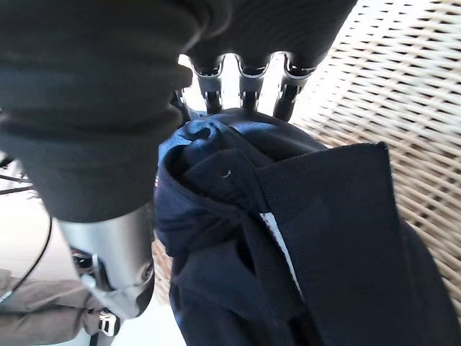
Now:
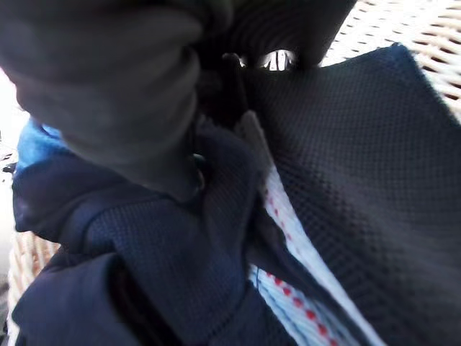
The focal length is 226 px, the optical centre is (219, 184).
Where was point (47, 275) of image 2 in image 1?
[176, 278]
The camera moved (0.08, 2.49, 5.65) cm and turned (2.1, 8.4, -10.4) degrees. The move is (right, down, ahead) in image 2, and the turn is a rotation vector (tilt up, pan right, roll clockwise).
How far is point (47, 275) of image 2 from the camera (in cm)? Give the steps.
Match in image 1: (176, 278)
Lens distortion: small
Without the rotation = (176, 278) rotated by (-2.1, -8.4, 10.4) degrees = (121, 279)
Shift in x = 121 - 47 = 74 px
Pixels from centre = 121 - 219 = -98 px
Depth = (focal length · move right - pixels from centre · move ahead) / shift = (226 · 0.08 - (-98) · 5.65) / 74 = (18.08 - (-553.7)) / 74 = 571.78 / 74 = 7.7 cm
